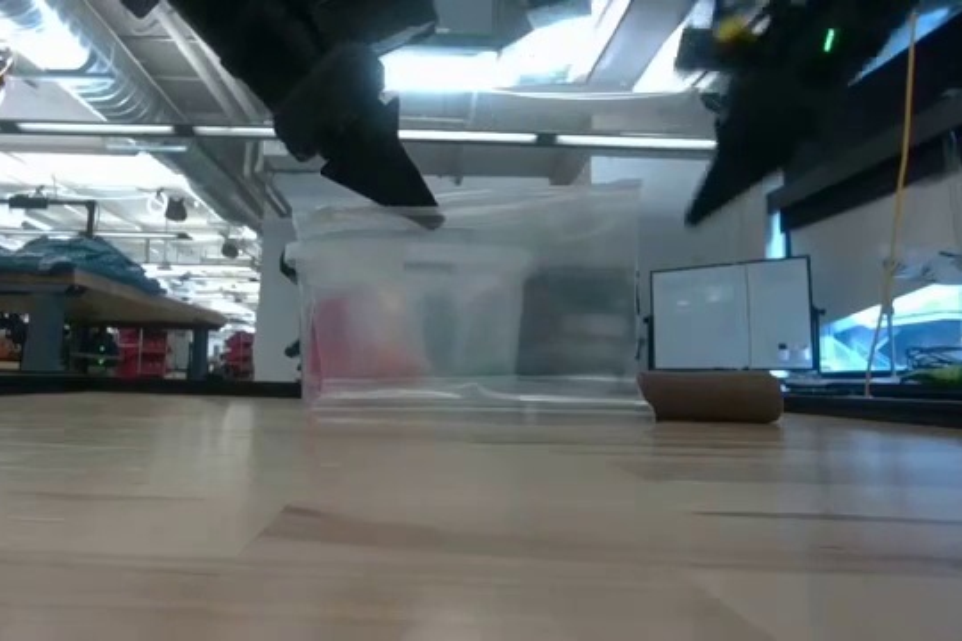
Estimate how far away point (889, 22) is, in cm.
35.6
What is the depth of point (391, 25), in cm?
32.4
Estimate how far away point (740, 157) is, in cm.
38.6
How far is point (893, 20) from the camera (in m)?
0.353
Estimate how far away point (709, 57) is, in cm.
39.5
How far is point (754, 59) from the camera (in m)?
0.380
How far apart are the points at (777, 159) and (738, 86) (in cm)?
6.6
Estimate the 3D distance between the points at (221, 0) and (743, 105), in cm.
29.4
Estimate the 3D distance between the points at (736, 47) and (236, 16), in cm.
32.0
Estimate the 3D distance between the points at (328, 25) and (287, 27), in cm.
2.1
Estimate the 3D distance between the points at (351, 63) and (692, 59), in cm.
27.6
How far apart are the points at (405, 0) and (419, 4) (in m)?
0.008
